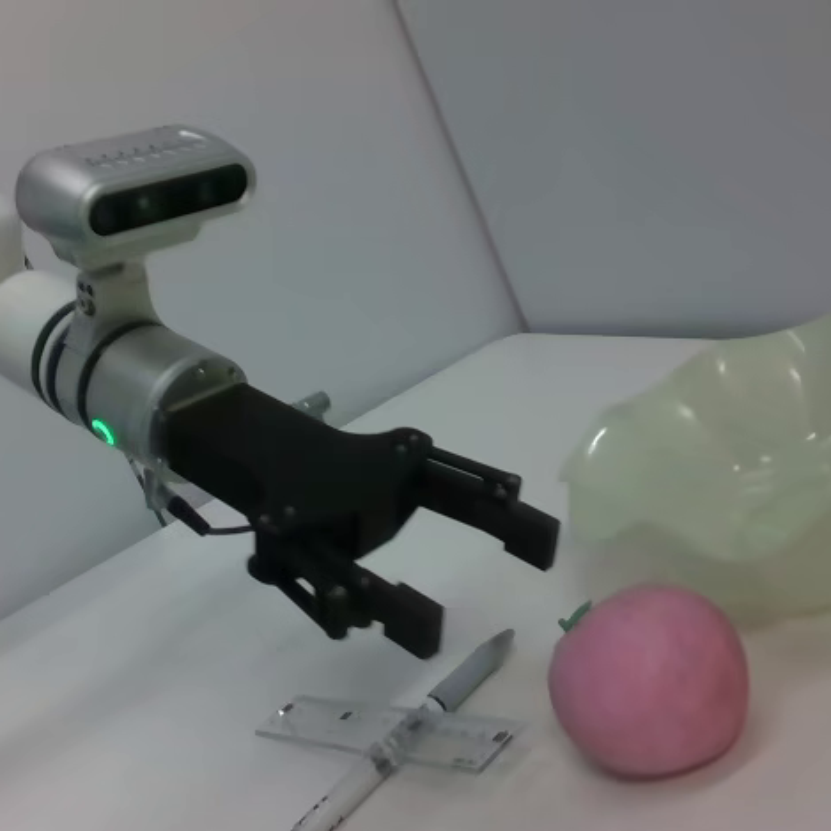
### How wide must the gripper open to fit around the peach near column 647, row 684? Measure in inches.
I'd say 2.6 in.

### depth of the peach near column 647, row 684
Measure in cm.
Roughly 34.8 cm from the viewpoint.

